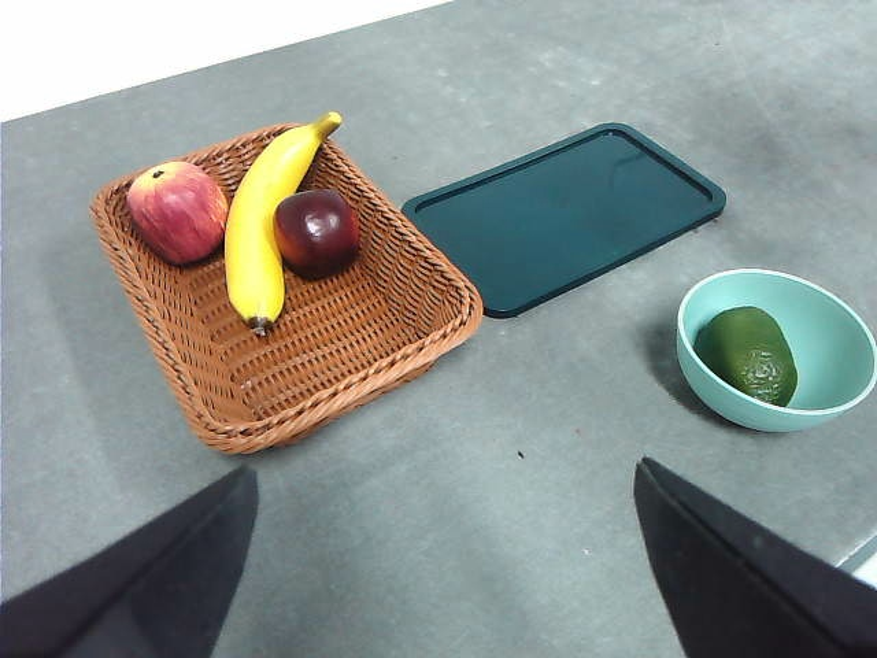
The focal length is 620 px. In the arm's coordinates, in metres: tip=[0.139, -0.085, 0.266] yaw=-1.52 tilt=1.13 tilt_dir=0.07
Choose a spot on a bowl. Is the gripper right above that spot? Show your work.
Bowl: at (835, 372)
Where the gripper would land: below the picture
Error right in the picture ≈ 0.248 m
Error up in the picture ≈ 0.205 m
Picture right, in the arm's axes = (cos(yaw), sin(yaw)) = (cos(-1.52), sin(-1.52)) = (0.051, -0.999)
Picture up, in the arm's axes = (-sin(yaw), cos(yaw)) = (0.999, 0.051)
Move = error right · picture right + error up · picture up = 0.248 · (0.051, -0.999) + 0.205 · (0.999, 0.051) = (0.217, -0.237) m
Goal = tip + move = (0.139, -0.085) + (0.217, -0.237) = (0.356, -0.322) m
Distance to move = √(0.217² + (-0.237)²) = 0.321 m
Lined up (within 0.02 m)? 0.321 ≥ 0.02, so no
